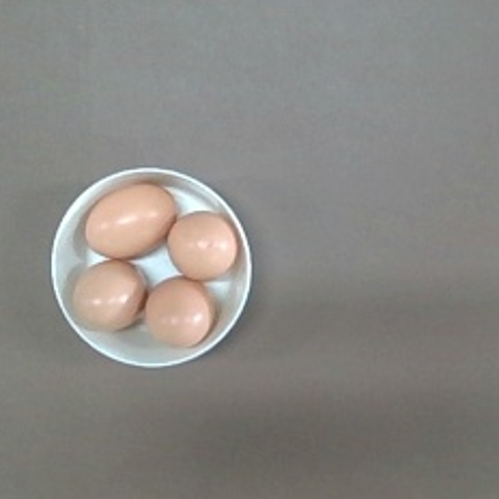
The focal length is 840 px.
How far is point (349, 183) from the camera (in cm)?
53.4
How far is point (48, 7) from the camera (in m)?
0.523
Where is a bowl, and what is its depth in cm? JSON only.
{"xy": [127, 345], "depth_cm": 51.2}
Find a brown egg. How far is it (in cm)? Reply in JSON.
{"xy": [127, 222], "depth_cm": 50.1}
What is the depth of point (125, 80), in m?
0.528
